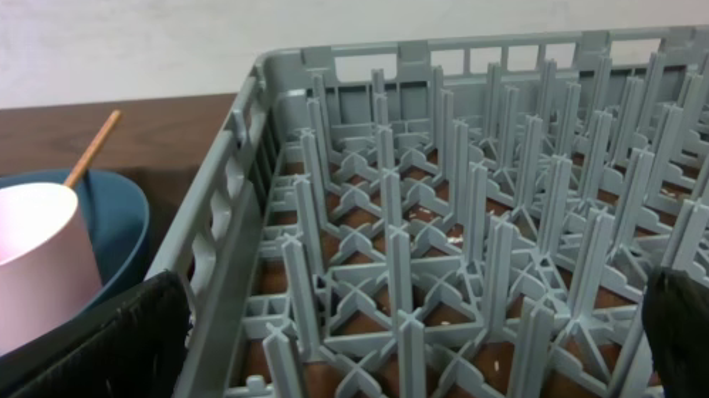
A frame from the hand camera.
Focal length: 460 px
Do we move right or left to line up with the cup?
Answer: Left
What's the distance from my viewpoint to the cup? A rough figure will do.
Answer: Around 0.23 m
